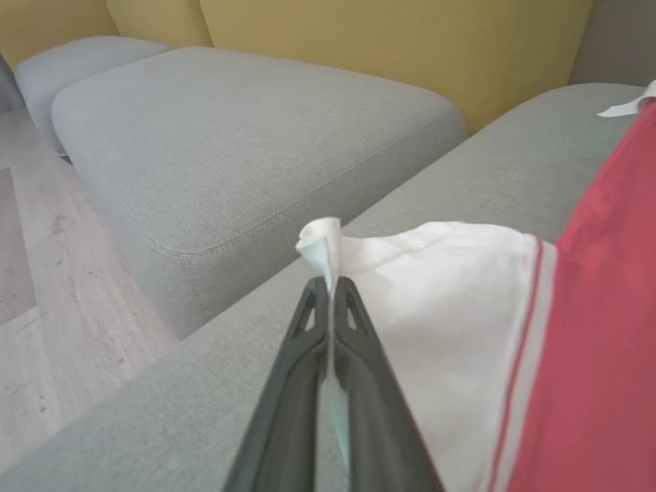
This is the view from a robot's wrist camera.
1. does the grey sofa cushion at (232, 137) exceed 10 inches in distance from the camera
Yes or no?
yes
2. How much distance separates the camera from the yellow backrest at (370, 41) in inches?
27.3
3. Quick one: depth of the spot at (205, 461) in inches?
6.5
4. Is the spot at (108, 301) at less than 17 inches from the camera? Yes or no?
no
